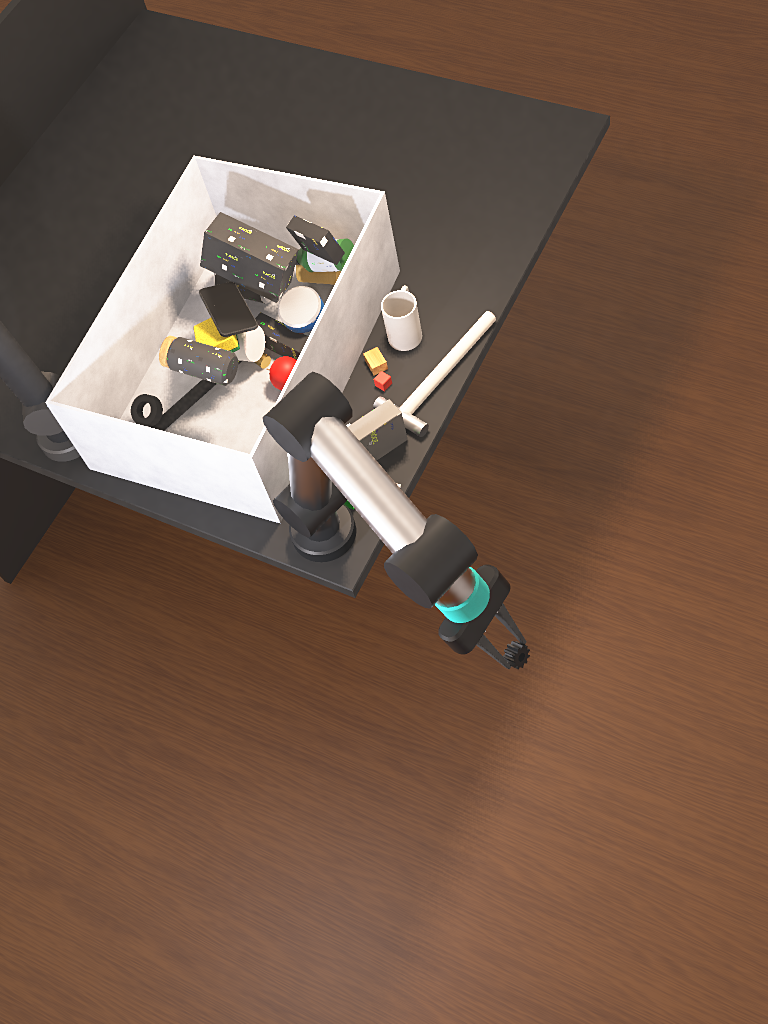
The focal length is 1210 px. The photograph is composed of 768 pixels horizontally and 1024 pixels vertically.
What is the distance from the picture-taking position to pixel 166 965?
2680 millimetres

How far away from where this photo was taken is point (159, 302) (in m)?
2.353

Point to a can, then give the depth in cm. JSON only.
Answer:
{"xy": [300, 309], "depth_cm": 228.0}

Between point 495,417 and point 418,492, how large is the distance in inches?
11.97

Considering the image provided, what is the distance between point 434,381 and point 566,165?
603 mm

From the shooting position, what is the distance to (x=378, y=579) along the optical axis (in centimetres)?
308.0

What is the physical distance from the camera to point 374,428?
2129 millimetres

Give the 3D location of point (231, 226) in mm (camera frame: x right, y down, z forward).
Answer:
(-281, -526, 2236)

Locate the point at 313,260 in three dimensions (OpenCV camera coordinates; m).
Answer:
(-0.134, -0.478, 2.306)

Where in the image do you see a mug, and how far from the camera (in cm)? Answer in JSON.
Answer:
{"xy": [401, 319], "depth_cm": 223.4}

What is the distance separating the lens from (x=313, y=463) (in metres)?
1.804

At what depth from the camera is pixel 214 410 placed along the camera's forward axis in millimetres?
2305

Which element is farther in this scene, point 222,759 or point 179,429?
point 222,759

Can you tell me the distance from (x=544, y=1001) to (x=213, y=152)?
6.392 feet

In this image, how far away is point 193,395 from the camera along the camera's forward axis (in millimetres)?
2300

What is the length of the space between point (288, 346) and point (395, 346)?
203 mm

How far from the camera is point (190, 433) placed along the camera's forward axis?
2286mm

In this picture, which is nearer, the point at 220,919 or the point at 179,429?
the point at 179,429

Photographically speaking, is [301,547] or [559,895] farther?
[559,895]
